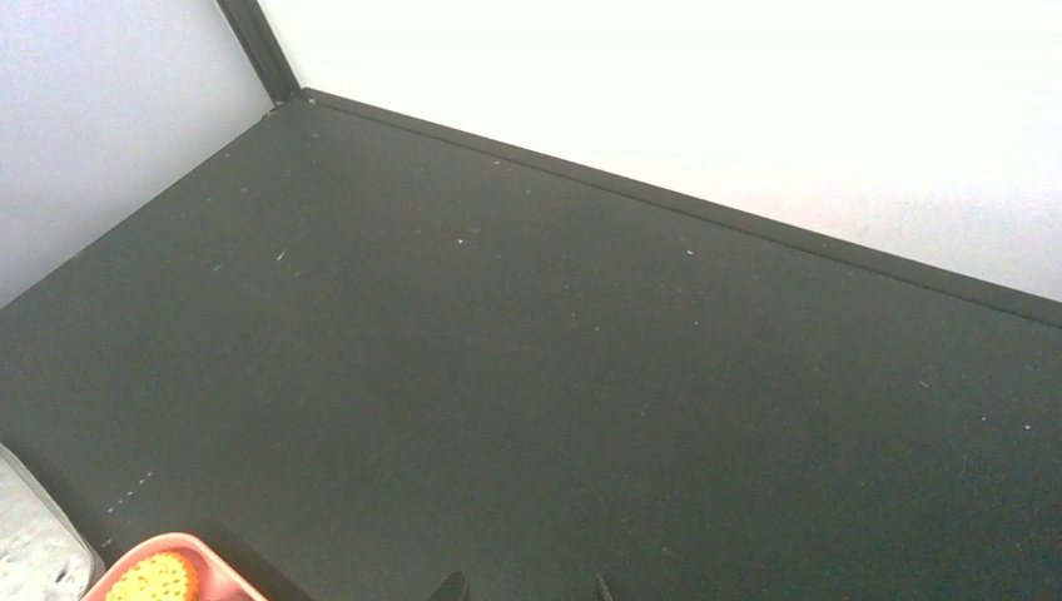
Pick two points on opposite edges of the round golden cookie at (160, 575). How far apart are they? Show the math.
True span ~ 4.3 cm
Opposite edges: (120, 575), (197, 575)
Span in pixels = 197 - 120 = 77 px
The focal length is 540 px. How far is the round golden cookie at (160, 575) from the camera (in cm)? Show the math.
Depth = focal length * true span / span in pixels = 540 * 4.3 / 77 = 30.2 cm
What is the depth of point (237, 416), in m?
0.357
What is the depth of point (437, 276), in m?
0.410
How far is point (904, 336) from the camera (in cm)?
32.5
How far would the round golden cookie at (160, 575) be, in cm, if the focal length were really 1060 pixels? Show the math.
Depth = focal length * true span / span in pixels = 1060 * 4.3 / 77 = 59.2 cm
